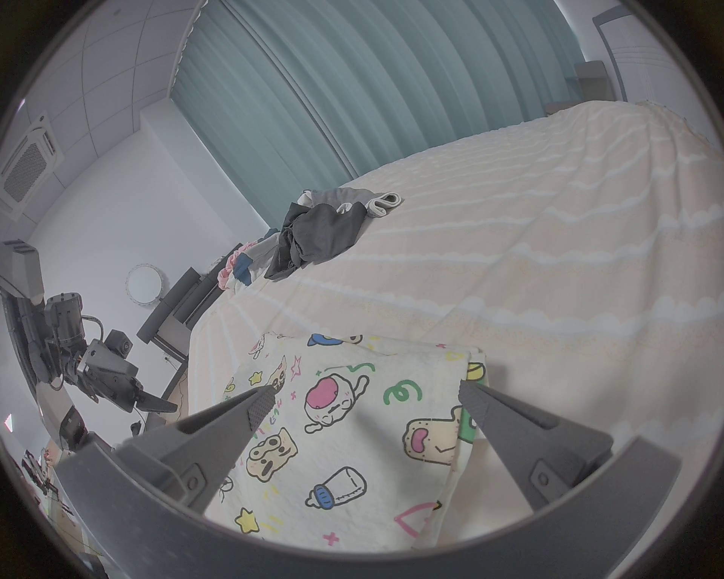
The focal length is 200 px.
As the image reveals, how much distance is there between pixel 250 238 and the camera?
2318mm

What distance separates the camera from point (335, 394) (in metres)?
0.119

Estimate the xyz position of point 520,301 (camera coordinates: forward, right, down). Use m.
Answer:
(0.138, 0.135, 0.010)

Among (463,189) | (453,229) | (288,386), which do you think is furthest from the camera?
(463,189)

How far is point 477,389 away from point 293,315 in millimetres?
320

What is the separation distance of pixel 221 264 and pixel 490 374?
265.2cm

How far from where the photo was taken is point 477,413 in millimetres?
68

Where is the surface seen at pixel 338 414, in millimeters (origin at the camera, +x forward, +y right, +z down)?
(112, -15, 80)

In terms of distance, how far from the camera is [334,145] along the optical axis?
128.8 cm

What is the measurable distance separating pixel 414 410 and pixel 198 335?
98.0cm

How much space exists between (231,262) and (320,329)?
642 millimetres

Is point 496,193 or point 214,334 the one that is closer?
point 496,193

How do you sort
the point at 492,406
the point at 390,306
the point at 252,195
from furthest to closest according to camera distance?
the point at 252,195 → the point at 390,306 → the point at 492,406

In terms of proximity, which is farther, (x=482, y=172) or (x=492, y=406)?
(x=482, y=172)

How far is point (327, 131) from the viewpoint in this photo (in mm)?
1212

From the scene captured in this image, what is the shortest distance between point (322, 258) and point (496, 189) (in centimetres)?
37.5

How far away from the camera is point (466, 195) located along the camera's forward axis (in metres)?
0.319

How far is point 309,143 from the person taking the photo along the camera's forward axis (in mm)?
1333

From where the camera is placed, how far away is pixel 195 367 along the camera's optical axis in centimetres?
46.9

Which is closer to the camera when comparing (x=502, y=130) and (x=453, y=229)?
(x=453, y=229)

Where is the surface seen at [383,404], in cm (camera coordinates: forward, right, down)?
(10.3, 1.2, 6.7)

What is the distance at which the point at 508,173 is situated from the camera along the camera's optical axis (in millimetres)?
293

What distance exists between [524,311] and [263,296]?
57.4 centimetres
